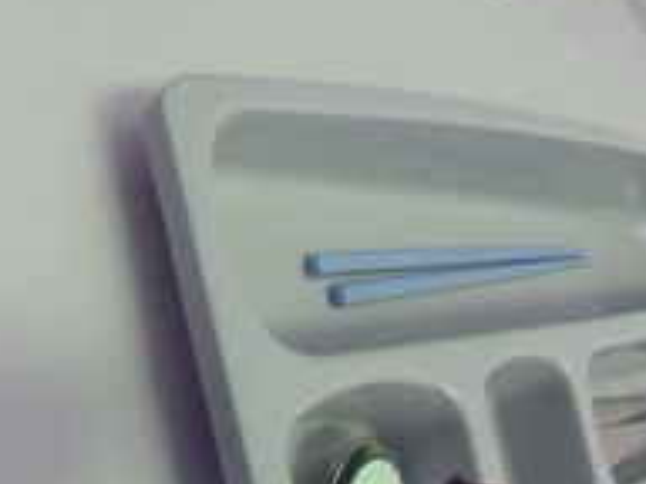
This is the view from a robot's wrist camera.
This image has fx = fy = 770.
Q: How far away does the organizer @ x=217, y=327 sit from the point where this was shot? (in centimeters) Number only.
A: 17.5
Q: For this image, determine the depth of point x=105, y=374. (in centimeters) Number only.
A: 18.7
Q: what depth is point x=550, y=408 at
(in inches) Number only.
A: 9.3
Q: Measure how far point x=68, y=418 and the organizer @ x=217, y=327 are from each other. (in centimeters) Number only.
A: 4.4
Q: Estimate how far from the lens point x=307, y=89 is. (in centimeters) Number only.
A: 22.8
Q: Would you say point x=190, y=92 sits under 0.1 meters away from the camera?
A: No
